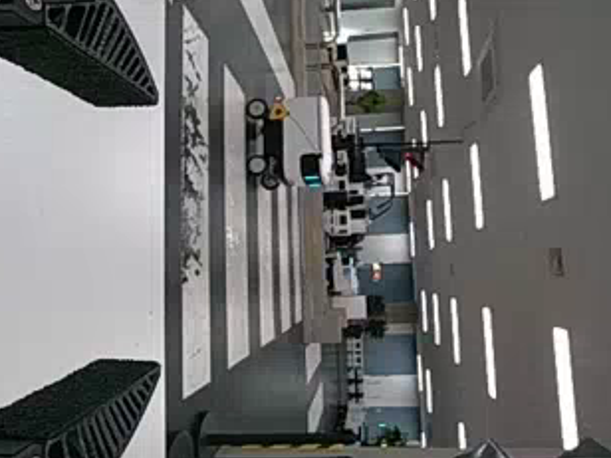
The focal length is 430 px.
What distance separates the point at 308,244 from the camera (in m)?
7.03

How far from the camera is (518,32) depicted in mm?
4470

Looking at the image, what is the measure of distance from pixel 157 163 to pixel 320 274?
22.892ft

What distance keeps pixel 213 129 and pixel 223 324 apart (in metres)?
1.34

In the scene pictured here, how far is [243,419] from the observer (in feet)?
10.86

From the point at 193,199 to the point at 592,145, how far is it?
9.445 ft

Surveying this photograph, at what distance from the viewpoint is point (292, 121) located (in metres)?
3.75

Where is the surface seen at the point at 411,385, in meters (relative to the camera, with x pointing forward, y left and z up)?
(12.172, -3.040, -4.488)

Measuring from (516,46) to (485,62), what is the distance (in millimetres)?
1061

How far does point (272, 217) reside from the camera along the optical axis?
470.3 centimetres

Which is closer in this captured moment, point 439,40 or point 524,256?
point 524,256

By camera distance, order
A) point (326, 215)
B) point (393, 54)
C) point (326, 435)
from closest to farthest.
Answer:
point (326, 435)
point (326, 215)
point (393, 54)

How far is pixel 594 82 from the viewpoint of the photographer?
304.1 centimetres

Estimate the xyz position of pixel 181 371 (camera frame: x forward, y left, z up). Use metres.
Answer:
(2.304, 0.656, -0.761)

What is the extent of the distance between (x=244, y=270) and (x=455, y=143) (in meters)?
5.41

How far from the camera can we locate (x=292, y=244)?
5.84 meters

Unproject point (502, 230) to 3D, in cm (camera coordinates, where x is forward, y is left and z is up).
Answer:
(522.3, -243.9, -2.6)

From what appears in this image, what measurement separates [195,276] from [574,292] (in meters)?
3.03

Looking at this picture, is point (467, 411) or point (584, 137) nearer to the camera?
point (584, 137)

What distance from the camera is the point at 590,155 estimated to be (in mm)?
3135

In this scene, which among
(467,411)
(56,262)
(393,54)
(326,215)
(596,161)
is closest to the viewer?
(56,262)

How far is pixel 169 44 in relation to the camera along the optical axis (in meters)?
2.35

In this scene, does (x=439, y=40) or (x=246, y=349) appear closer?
(x=246, y=349)
